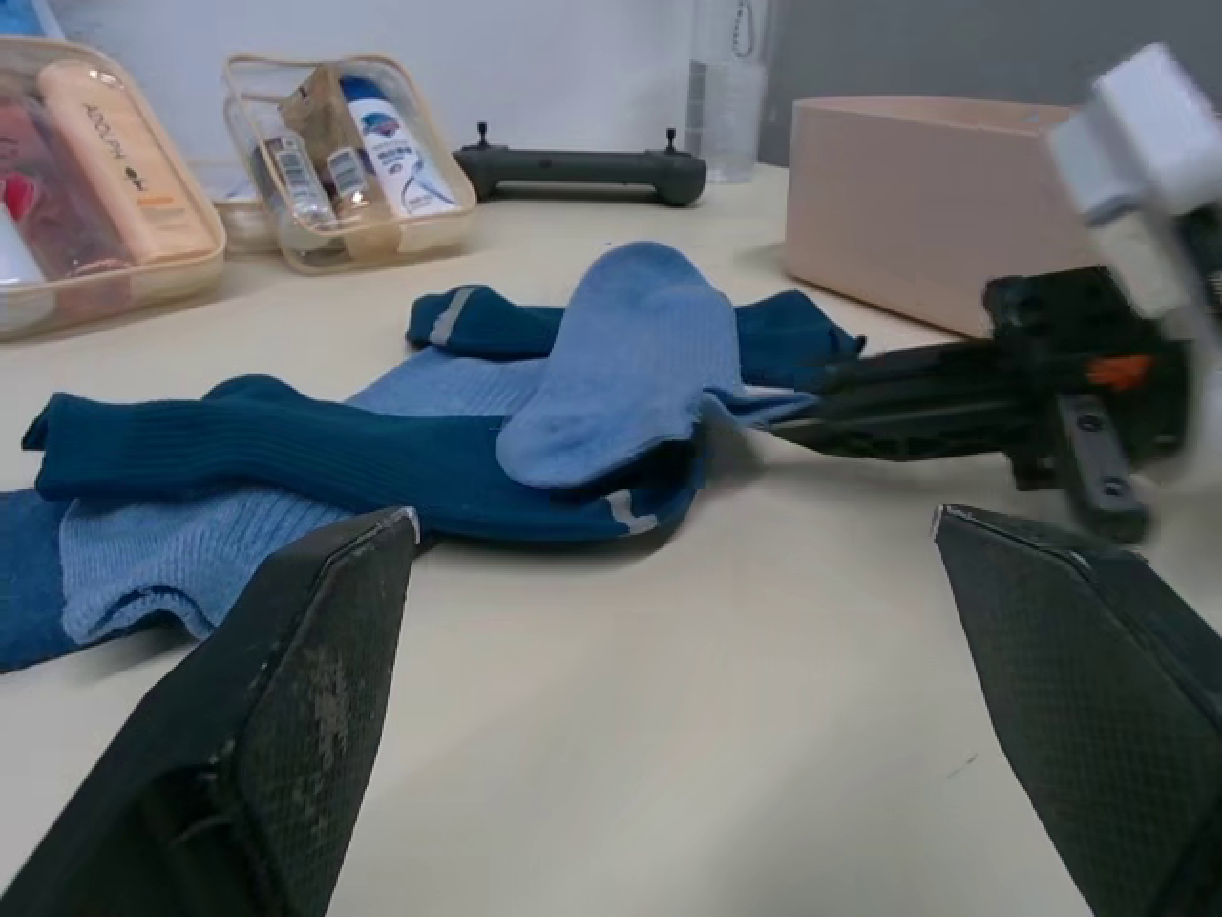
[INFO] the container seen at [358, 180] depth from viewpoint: 46.3 cm
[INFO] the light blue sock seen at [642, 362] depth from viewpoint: 30.1 cm
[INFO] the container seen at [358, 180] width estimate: 12.2 cm
